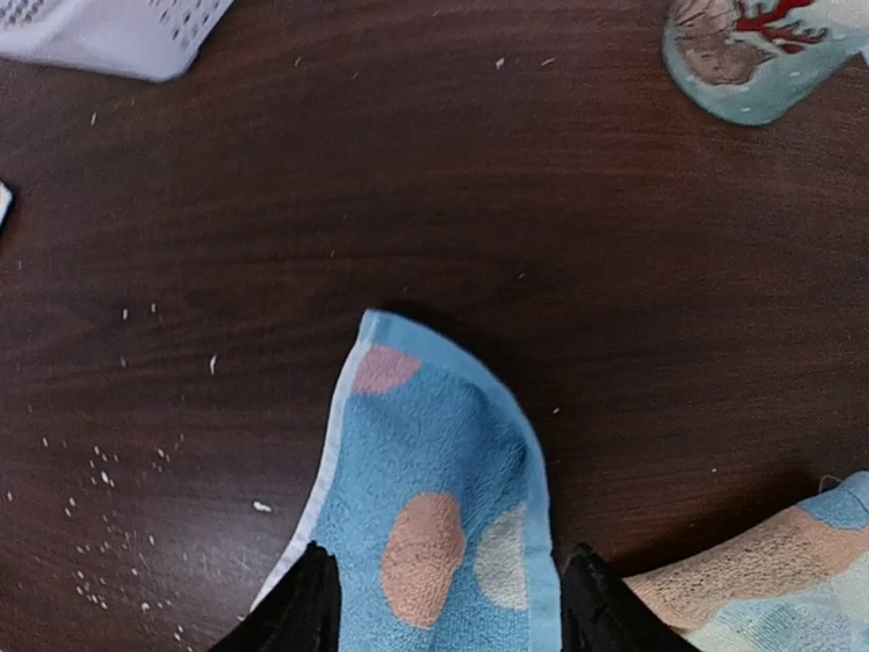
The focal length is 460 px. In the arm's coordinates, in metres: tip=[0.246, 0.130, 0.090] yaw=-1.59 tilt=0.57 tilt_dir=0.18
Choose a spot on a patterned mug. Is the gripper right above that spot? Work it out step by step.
Patterned mug: pixel (747, 57)
Where the gripper would land: (472, 499)
Offset right in the image ~ 0.118 m
Offset up in the image ~ 0.161 m
Image right, in the arm's axes = (cos(yaw), sin(yaw)) = (cos(-1.59), sin(-1.59)) = (-0.019, -1.000)
Image up, in the arm's axes = (-sin(yaw), cos(yaw)) = (1.000, -0.019)
Move = offset right * image right + offset up * image up = 0.118 * (-0.019, -1.000) + 0.161 * (1.000, -0.019) = (0.159, -0.121) m
New position = tip + move = (0.246, 0.130) + (0.159, -0.121) = (0.405, 0.009) m
Length of the move = sqrt(0.159**2 + (-0.121)**2) = 0.200 m
Lined up (within 0.02 m)? 0.200 >= 0.02, so no
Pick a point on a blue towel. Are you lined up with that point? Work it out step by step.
Blue towel: pixel (429, 501)
Where the gripper would land: (472, 499)
Offset right in the image ~ -0.016 m
Offset up in the image ~ 0.000 m
Image right, in the arm's axes = (cos(yaw), sin(yaw)) = (cos(-1.59), sin(-1.59)) = (-0.019, -1.000)
Image up, in the arm's axes = (-sin(yaw), cos(yaw)) = (1.000, -0.019)
Move = offset right * image right + offset up * image up = -0.016 * (-0.019, -1.000) + 0.000 * (1.000, -0.019) = (0.000, 0.016) m
New position = tip + move = (0.246, 0.130) + (0.000, 0.016) = (0.246, 0.146) m
Length of the move = sqrt(0.000**2 + 0.016**2) = 0.016 m
Lined up (within 0.02 m)? 0.016 < 0.02, so yes
